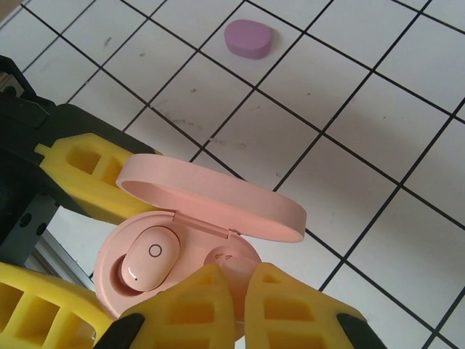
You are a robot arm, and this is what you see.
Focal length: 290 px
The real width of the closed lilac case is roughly 62 millimeters.
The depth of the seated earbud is 89 millimeters.
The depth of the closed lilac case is 350 millimeters.
